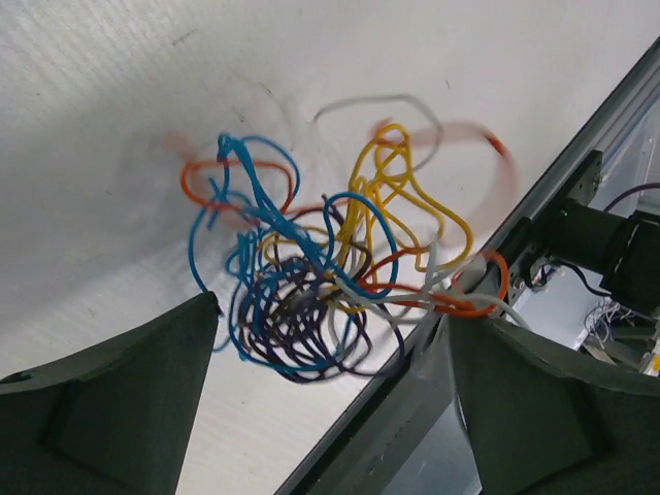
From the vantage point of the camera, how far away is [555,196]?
0.428 meters

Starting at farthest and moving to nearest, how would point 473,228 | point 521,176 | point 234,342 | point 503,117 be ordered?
1. point 521,176
2. point 473,228
3. point 503,117
4. point 234,342

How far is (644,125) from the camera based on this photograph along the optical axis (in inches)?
21.40

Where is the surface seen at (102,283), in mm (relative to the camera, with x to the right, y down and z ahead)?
(-89, 11, 156)

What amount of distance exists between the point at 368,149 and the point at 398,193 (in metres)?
0.043

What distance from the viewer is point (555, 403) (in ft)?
0.240

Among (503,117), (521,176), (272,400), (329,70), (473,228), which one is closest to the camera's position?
(329,70)

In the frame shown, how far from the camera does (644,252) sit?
1.182 ft

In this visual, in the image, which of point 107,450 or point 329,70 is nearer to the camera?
point 107,450

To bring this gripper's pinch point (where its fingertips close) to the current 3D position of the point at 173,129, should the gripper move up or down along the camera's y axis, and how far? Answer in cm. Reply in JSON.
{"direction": "up", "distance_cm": 6.4}

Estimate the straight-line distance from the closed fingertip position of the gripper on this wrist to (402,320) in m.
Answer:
0.166

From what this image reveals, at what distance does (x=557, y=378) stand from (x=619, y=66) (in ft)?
1.591

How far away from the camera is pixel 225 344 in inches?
8.22

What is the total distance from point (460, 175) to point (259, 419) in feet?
0.710

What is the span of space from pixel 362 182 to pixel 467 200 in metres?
0.125

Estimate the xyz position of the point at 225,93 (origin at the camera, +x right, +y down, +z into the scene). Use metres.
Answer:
(-0.042, -0.063, 0.159)

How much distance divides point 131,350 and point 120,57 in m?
0.098

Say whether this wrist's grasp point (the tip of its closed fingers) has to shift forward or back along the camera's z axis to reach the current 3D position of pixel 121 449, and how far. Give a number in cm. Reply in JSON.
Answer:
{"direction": "back", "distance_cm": 6.8}

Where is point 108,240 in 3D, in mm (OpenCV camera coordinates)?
(-84, -5, 151)

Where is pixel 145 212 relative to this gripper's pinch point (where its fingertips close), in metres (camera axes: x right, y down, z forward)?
(-0.071, -0.033, 0.007)

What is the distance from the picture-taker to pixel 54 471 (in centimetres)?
6.5

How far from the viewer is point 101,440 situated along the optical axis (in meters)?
0.075

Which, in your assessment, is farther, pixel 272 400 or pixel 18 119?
pixel 272 400

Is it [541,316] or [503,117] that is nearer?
[503,117]

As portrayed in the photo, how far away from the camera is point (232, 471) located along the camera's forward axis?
255 millimetres

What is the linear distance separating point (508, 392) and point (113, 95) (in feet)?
0.485

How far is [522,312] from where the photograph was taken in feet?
1.671
